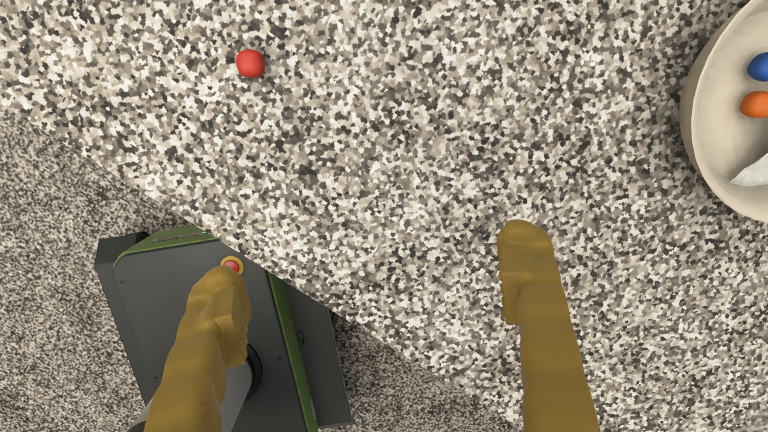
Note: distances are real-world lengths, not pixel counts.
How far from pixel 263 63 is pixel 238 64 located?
19 millimetres

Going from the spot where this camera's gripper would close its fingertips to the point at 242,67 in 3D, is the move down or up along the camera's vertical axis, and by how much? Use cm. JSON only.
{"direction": "up", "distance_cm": 14.0}

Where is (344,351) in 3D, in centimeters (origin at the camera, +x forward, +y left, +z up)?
(124.6, 11.2, -38.4)

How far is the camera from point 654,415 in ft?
1.561

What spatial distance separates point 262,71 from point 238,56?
0.068 ft

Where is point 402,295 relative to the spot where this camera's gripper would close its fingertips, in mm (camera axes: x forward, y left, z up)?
(259, -23, -56)

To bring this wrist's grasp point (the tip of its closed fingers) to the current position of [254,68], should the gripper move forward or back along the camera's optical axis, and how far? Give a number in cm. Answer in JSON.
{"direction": "forward", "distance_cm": 17.8}

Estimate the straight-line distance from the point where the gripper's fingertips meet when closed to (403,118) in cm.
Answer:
23.8

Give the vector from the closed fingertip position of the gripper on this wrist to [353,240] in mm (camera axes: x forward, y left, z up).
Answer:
(242, 24, -1)

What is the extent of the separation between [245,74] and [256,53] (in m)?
0.019

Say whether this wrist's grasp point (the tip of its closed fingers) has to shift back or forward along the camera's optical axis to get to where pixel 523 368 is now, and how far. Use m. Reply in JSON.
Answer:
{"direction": "back", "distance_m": 0.078}

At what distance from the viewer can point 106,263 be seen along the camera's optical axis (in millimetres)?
1002

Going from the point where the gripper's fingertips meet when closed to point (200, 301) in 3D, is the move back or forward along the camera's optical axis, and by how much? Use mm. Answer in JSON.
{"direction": "back", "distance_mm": 21}

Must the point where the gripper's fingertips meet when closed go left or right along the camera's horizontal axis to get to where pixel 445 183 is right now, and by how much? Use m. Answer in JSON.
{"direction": "right", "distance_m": 0.061}

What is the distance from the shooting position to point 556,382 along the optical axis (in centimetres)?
8.4

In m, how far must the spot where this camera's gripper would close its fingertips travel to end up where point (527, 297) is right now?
0.070

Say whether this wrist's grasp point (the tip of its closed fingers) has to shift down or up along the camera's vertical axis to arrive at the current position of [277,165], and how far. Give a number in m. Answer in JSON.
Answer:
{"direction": "up", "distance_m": 0.067}

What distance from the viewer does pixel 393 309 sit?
435 mm

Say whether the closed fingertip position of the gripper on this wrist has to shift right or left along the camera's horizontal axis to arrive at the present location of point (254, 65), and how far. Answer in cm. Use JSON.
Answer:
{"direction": "left", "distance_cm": 9.8}

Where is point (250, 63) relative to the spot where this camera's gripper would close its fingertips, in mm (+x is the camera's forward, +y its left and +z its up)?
(176, 101, 143)
